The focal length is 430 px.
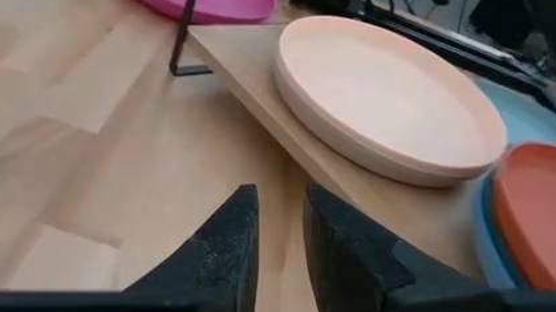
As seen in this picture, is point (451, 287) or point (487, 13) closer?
point (451, 287)

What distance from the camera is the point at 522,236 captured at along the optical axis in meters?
0.20

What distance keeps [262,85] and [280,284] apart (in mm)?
141

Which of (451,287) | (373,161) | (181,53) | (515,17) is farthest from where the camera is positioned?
(515,17)

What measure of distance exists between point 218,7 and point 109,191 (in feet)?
1.01

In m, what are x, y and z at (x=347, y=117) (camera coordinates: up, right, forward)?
(0.026, 0.046, 0.291)

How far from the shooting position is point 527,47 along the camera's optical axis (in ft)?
12.86

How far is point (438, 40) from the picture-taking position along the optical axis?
69.6cm

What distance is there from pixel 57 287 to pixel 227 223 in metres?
0.17

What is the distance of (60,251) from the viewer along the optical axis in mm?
216

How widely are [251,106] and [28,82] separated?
162 millimetres

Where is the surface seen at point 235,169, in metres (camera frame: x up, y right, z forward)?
(-0.009, -0.031, 0.313)

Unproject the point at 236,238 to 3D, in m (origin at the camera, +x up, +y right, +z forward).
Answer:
(-0.014, -0.007, 0.075)

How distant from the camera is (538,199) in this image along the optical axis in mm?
274

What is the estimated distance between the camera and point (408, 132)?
305 mm

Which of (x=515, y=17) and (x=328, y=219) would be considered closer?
(x=328, y=219)

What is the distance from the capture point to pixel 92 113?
0.969 ft

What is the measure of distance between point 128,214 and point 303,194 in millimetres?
129

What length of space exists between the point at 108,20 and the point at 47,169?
0.20 meters

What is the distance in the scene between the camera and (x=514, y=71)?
2.313 ft

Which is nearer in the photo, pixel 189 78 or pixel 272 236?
pixel 272 236

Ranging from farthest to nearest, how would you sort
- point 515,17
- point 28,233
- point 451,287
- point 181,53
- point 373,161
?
point 515,17
point 181,53
point 373,161
point 28,233
point 451,287

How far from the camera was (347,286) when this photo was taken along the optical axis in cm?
7.5
